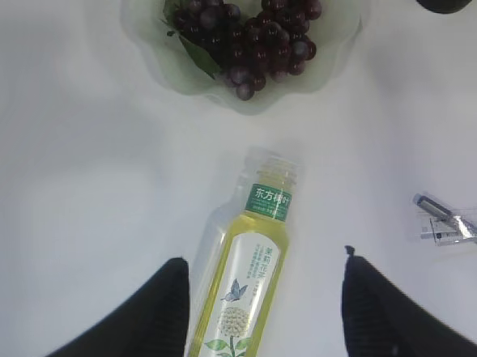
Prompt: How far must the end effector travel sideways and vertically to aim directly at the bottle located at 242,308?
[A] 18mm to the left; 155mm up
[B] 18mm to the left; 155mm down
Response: [B]

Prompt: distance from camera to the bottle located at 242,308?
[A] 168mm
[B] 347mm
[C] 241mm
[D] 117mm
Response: [B]

